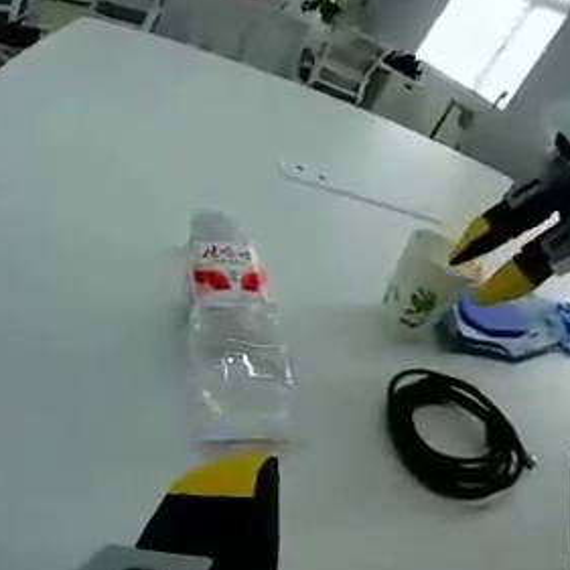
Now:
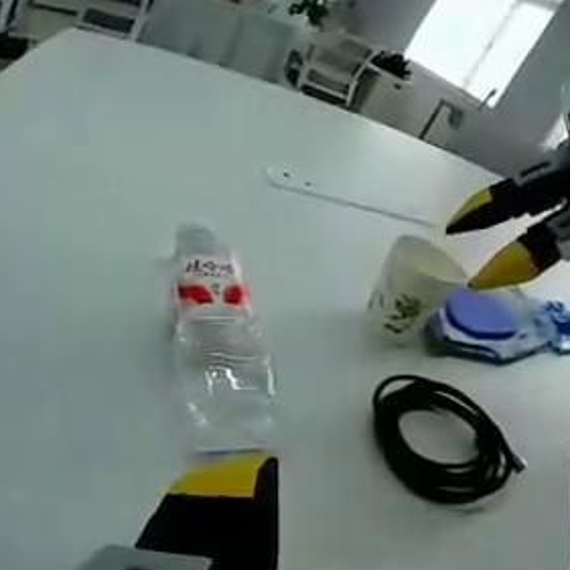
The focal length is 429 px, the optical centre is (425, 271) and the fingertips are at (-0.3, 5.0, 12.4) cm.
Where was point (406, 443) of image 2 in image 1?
[419, 437]
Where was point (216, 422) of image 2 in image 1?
[230, 411]
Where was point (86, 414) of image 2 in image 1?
[96, 401]
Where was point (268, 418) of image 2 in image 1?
[284, 408]
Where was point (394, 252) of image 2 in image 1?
[410, 246]
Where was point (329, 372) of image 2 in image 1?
[345, 363]
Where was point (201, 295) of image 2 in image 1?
[219, 281]
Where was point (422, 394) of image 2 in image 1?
[436, 389]
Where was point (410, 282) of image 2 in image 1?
[426, 276]
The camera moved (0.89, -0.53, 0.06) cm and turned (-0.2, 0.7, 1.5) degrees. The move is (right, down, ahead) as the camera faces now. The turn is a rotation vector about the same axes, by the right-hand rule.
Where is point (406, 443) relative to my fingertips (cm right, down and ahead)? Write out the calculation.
In image 1: (419, 437)
Lens distortion: too large to triangulate
Estimated depth ≈ 27.9 cm
Right of the camera ≈ -1.3 cm
Down from the camera ≈ 11.9 cm
Offset = (right, down, depth) − fingertips = (-1.3, 11.9, 27.9) − (-0.3, 5.0, 12.4) = (-1.0, 6.9, 15.5) cm
Would the fingertips close on that exact spot? no
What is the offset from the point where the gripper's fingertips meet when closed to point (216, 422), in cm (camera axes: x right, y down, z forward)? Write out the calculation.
In image 1: (230, 411)
Lens distortion: too large to triangulate
Estimated depth ≈ 20.3 cm
Right of the camera ≈ -11.4 cm
Down from the camera ≈ 8.2 cm
Offset = (right, down, depth) − fingertips = (-11.4, 8.2, 20.3) − (-0.3, 5.0, 12.4) = (-11.1, 3.2, 7.9) cm
Would the fingertips close on that exact spot? no
